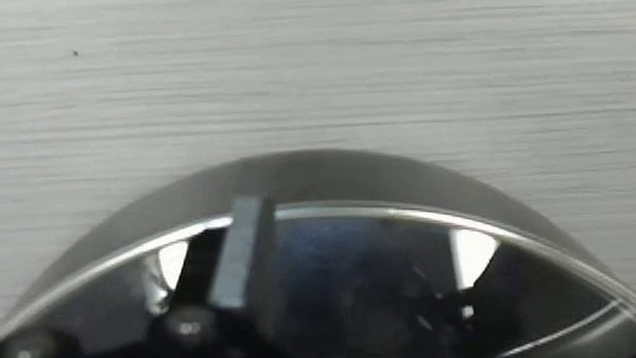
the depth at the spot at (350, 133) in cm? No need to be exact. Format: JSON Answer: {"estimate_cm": 32}
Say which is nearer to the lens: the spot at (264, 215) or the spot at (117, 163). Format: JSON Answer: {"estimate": "spot at (264, 215)"}
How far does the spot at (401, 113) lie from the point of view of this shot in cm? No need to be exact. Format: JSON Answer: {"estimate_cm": 32}
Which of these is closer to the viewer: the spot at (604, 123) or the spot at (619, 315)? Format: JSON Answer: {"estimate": "spot at (619, 315)"}
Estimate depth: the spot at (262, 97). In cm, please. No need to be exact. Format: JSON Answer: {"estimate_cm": 32}
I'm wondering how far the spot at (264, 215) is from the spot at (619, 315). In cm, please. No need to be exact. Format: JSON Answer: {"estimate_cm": 12}
